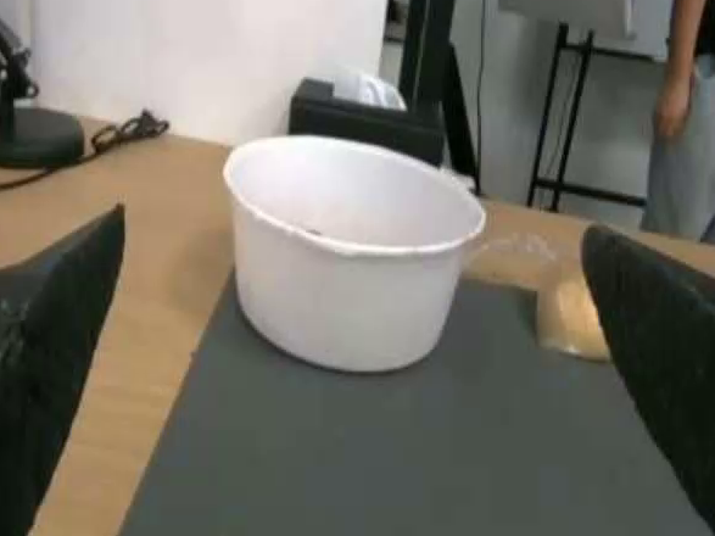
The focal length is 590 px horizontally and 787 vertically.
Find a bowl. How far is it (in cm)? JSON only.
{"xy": [348, 249], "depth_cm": 41.7}
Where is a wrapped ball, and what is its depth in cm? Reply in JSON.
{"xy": [571, 316], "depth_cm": 53.4}
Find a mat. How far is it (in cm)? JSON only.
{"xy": [403, 486], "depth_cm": 38.5}
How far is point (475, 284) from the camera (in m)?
0.63
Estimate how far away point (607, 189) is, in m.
2.89
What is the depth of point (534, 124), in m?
2.91
